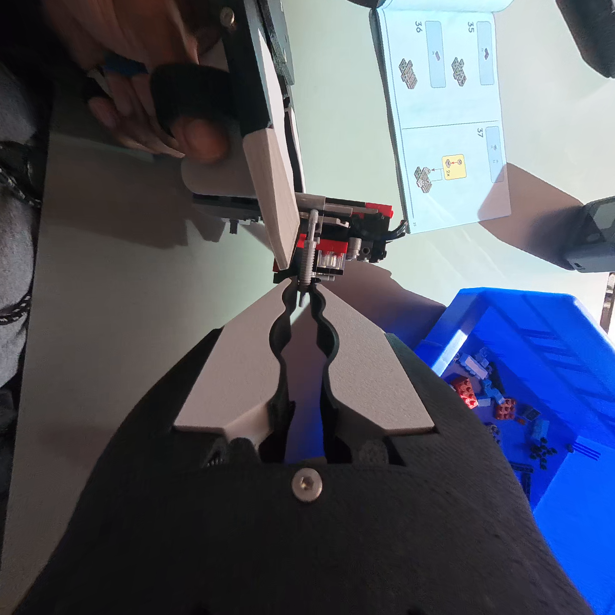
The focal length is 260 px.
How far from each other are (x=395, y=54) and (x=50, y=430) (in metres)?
0.423

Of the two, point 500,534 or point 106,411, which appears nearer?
point 500,534

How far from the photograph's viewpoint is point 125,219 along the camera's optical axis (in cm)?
19.5

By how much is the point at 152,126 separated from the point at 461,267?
28.4cm

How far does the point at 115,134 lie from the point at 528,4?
414mm

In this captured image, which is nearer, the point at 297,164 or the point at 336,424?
the point at 336,424

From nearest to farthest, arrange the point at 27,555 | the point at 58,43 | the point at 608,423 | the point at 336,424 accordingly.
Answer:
the point at 336,424 → the point at 58,43 → the point at 27,555 → the point at 608,423

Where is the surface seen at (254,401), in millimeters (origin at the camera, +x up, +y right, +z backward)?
(-25, -14, -70)

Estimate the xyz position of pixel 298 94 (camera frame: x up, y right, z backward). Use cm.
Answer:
(18.0, -0.8, -21.8)

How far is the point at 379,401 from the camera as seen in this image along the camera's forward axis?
72mm

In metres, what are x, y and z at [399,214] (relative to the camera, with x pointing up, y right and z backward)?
(0.090, 0.090, -0.250)

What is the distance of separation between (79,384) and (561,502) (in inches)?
19.99

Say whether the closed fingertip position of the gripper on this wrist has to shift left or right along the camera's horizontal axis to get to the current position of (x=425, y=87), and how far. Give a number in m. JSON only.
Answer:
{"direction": "right", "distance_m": 0.113}

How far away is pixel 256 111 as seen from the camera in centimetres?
11.0

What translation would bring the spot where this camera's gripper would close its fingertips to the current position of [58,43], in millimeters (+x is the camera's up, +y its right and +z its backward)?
(152, -156, -10)

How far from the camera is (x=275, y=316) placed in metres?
0.103

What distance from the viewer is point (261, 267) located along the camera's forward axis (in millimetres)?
222

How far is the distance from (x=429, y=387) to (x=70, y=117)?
0.279 m

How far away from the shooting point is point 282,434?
236 millimetres

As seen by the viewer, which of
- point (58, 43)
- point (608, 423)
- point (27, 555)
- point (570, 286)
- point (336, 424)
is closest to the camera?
point (336, 424)

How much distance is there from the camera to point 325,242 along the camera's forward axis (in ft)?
0.511

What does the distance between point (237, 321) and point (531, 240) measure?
0.345 meters

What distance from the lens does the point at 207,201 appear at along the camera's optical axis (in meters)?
0.156

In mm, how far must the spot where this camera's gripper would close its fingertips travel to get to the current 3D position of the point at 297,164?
85

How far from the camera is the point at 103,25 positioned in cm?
11.5

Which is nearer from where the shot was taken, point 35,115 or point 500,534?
point 500,534

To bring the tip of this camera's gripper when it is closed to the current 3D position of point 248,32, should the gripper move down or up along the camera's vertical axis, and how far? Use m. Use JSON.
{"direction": "up", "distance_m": 0.091}
